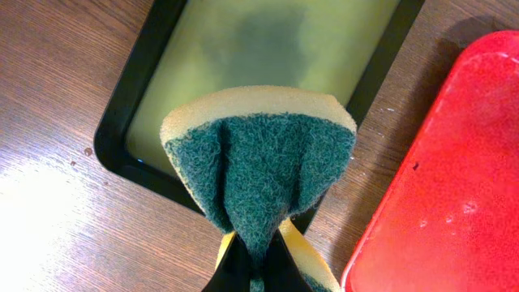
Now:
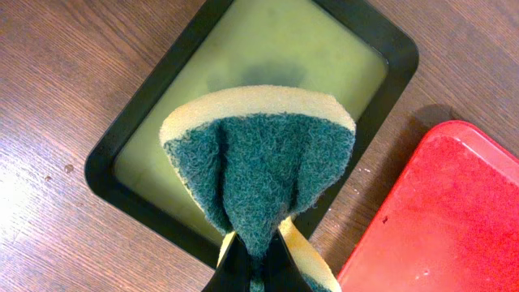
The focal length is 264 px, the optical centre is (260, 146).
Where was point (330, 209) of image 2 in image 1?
[352, 158]
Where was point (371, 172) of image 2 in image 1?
[395, 111]
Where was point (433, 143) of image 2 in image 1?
[471, 66]
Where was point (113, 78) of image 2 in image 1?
[109, 57]
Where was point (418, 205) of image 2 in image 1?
[456, 141]
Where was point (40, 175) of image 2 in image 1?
[65, 161]
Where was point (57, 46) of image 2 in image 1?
[52, 35]
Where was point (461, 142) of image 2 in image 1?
[509, 58]
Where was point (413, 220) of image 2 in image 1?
[453, 158]
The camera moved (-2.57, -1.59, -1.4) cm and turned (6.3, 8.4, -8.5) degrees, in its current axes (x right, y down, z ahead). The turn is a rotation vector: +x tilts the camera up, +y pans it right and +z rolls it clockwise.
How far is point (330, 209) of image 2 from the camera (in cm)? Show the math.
Same point in image 1: (352, 158)
Lens distortion: small
With the camera's turn undone = (352, 158) rotated by (-6.3, -8.4, 8.5) degrees = (307, 197)
Parallax in x = 307 - 330 = -23 px
Pixels from centre = 307 - 260 = 47 px
Depth = (focal length * move right - pixels from centre * move ahead) / parallax = (264 * (-2.57) - 47 * (-1.4)) / (-23) = (-678.48 - (-65.8)) / (-23) = -612.68 / (-23) = 26.6 cm
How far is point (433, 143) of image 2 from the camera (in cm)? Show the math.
Same point in image 1: (471, 66)
Lens distortion: small
With the camera's turn undone = (471, 66) rotated by (-6.3, -8.4, 8.5) degrees = (417, 128)
Parallax in x = 417 - 433 = -16 px
Pixels from centre = 417 - 260 = 157 px
Depth = (focal length * move right - pixels from centre * move ahead) / parallax = (264 * (-2.57) - 157 * (-1.4)) / (-16) = (-678.48 - (-219.8)) / (-16) = -458.68 / (-16) = 28.7 cm
